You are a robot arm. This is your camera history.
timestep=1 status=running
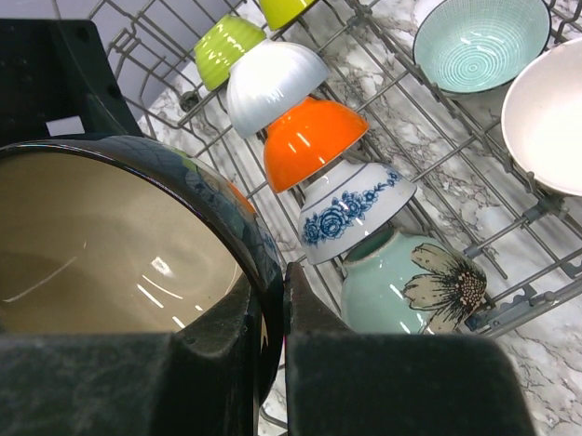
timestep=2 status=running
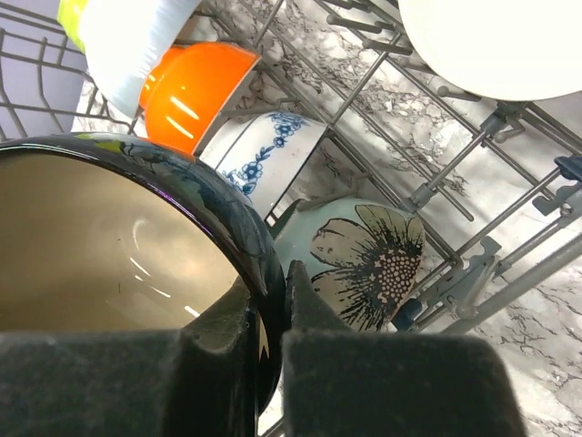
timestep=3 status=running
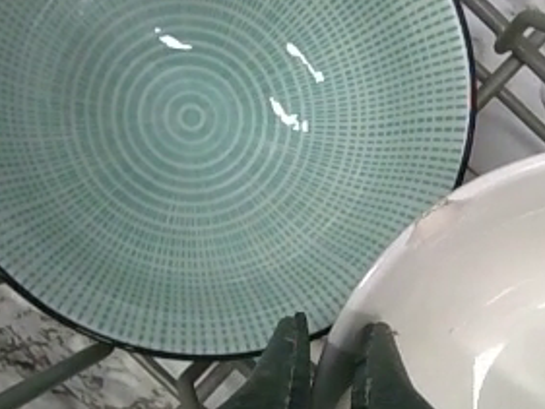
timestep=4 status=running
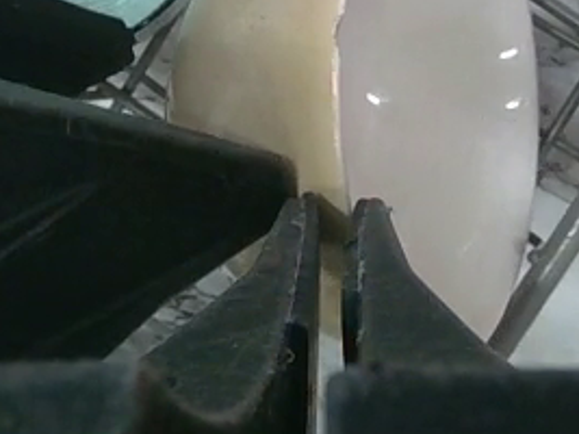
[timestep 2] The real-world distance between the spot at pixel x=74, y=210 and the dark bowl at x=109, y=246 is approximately 2.3 cm.
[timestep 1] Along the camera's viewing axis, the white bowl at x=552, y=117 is 26.9 cm out.
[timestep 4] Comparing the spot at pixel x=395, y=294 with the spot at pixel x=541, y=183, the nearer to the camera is the spot at pixel x=395, y=294.
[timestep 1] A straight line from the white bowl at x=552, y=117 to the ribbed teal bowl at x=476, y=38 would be 13.5 cm long.
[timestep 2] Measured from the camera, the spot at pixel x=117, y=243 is 16.2 cm away.
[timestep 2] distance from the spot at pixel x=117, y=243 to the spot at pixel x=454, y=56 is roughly 18.2 cm
